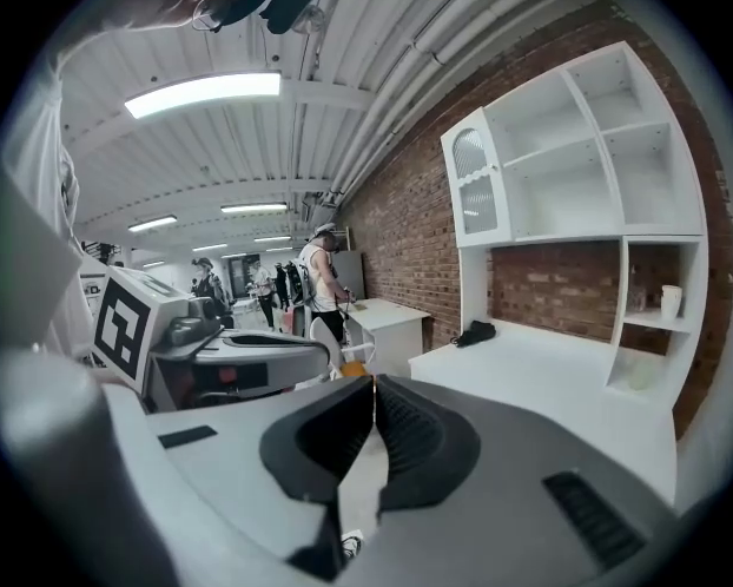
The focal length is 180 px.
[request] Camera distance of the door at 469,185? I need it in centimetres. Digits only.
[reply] 69.2
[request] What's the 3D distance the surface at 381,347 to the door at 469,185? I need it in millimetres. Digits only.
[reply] 1243
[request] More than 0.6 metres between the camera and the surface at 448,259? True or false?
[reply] True
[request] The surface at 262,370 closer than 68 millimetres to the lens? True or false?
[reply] False
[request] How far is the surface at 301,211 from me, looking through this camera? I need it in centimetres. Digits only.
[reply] 382.8
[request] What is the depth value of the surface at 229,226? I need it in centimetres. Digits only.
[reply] 344.1
